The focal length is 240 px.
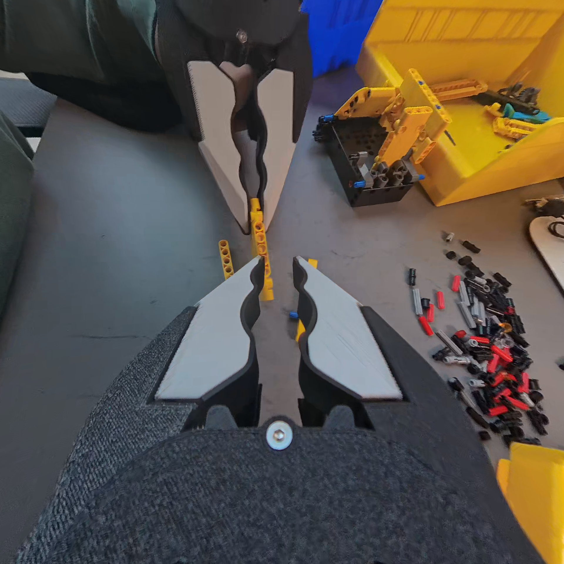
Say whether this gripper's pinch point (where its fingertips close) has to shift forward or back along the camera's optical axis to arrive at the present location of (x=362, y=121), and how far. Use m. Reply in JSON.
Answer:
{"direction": "forward", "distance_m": 0.102}

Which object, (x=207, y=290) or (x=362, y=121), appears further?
(x=362, y=121)

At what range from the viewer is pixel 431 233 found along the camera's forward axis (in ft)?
0.789

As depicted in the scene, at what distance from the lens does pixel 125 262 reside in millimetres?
187

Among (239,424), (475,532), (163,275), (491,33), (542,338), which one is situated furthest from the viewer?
(491,33)

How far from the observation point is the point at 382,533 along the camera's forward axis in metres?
0.039

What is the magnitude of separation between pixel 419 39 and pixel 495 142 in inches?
6.19

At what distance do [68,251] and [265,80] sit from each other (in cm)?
19.0

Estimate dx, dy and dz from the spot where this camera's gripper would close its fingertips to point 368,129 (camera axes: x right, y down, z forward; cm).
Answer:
(9.1, -14.7, 9.7)

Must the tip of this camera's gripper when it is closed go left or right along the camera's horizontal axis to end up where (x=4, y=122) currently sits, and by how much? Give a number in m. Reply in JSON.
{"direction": "left", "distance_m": 0.227}

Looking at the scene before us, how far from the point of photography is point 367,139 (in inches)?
9.59

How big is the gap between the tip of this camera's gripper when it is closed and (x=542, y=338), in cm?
24.8

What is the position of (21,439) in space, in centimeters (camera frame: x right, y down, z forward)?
(-15.3, 9.2, 13.9)

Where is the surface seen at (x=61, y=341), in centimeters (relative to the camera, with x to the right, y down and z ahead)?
(-15.0, 4.0, 16.1)

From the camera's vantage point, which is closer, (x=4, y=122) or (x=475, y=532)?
(x=475, y=532)

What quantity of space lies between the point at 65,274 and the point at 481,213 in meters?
0.397

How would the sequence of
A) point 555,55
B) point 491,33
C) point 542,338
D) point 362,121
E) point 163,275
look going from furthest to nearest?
point 555,55 > point 491,33 > point 362,121 > point 542,338 > point 163,275

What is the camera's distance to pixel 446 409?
6.0 cm

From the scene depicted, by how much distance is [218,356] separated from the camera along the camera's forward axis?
74 mm

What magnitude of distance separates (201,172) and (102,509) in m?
0.244

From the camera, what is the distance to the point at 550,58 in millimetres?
323

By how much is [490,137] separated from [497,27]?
129 mm

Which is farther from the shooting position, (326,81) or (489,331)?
(326,81)

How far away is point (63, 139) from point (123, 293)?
17.3 cm

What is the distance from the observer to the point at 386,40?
26.5cm

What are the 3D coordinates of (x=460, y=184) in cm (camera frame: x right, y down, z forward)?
(15.5, -8.5, 20.6)

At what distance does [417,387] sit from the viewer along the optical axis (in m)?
0.065
